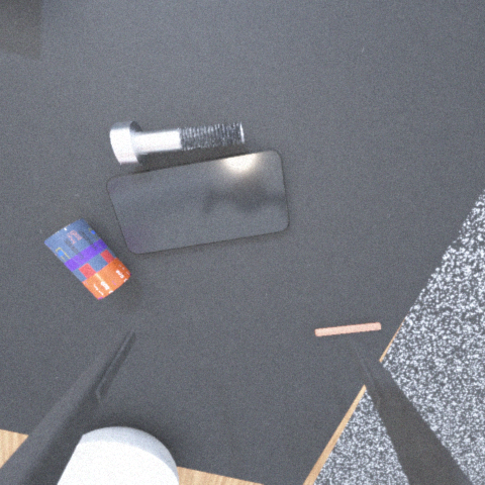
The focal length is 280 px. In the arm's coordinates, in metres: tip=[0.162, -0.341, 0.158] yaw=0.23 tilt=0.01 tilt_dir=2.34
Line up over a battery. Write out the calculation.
Battery: pixel (88, 258)
Spot straight below the gripper: (245, 245)
Gap right in the picture ~ -0.123 m
Gap up in the picture ~ -0.004 m
Picture right, in the arm's axes = (cos(yaw), sin(yaw)) = (cos(0.23), sin(0.23)) = (0.974, 0.228)
Picture up, in the arm's axes = (-sin(yaw), cos(yaw)) = (-0.228, 0.974)
Move = gap right * picture right + gap up * picture up = -0.123 * (0.974, 0.228) + (-0.004) * (-0.228, 0.974) = (-0.119, -0.032) m
New position = tip + move = (0.162, -0.341) + (-0.119, -0.032) = (0.043, -0.373) m
Length of the move = sqrt((-0.119)**2 + (-0.032)**2) = 0.123 m
Already lined up (within 0.02 m)? 0.123 >= 0.02, so no
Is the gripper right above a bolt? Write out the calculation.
Bolt: pixel (167, 140)
Spot straight below the gripper: (245, 245)
Gap right in the picture ~ -0.057 m
Gap up in the picture ~ 0.085 m
Picture right, in the arm's axes = (cos(yaw), sin(yaw)) = (cos(0.23), sin(0.23)) = (0.974, 0.228)
Picture up, in the arm's axes = (-sin(yaw), cos(yaw)) = (-0.228, 0.974)
Move = gap right * picture right + gap up * picture up = -0.057 * (0.974, 0.228) + 0.085 * (-0.228, 0.974) = (-0.075, 0.070) m
New position = tip + move = (0.162, -0.341) + (-0.075, 0.070) = (0.087, -0.271) m
Length of the move = sqrt((-0.075)**2 + 0.070**2) = 0.103 m
Lined up (within 0.02 m)? 0.103 >= 0.02, so no
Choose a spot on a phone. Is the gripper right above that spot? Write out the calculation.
Phone: pixel (201, 201)
Spot straight below the gripper: (245, 245)
Gap right in the picture ~ -0.037 m
Gap up in the picture ~ 0.039 m
Picture right, in the arm's axes = (cos(yaw), sin(yaw)) = (cos(0.23), sin(0.23)) = (0.974, 0.228)
Picture up, in the arm's axes = (-sin(yaw), cos(yaw)) = (-0.228, 0.974)
Move = gap right * picture right + gap up * picture up = -0.037 * (0.974, 0.228) + 0.039 * (-0.228, 0.974) = (-0.045, 0.030) m
New position = tip + move = (0.162, -0.341) + (-0.045, 0.030) = (0.117, -0.311) m
Length of the move = sqrt((-0.045)**2 + 0.030**2) = 0.054 m
Lined up (within 0.02 m)? 0.054 >= 0.02, so no
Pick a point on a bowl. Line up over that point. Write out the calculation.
Bowl: pixel (120, 460)
Spot straight below the gripper: (245, 245)
Gap right in the picture ~ -0.145 m
Gap up in the picture ~ -0.285 m
Picture right, in the arm's axes = (cos(yaw), sin(yaw)) = (cos(0.23), sin(0.23)) = (0.974, 0.228)
Picture up, in the arm's axes = (-sin(yaw), cos(yaw)) = (-0.228, 0.974)
Move = gap right * picture right + gap up * picture up = -0.145 * (0.974, 0.228) + (-0.285) * (-0.228, 0.974) = (-0.076, -0.311) m
New position = tip + move = (0.162, -0.341) + (-0.076, -0.311) = (0.086, -0.652) m
Length of the move = sqrt((-0.076)**2 + (-0.311)**2) = 0.320 m
Already lined up (within 0.02 m)? 0.320 >= 0.02, so no
